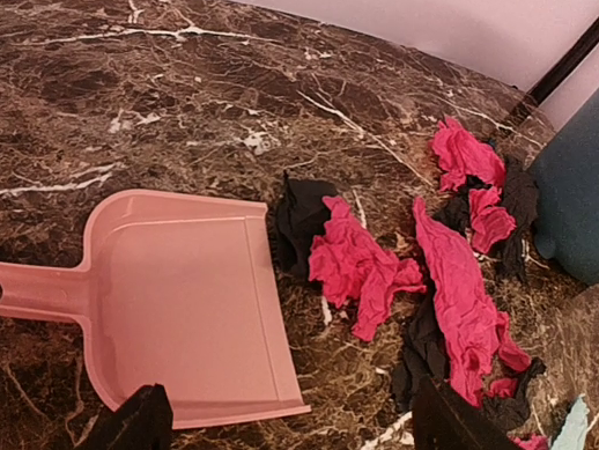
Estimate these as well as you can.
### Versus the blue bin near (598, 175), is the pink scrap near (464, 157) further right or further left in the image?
Left

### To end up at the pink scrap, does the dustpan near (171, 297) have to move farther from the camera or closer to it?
Farther

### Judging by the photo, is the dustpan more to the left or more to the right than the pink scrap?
Left

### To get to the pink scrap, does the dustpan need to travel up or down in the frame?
Up

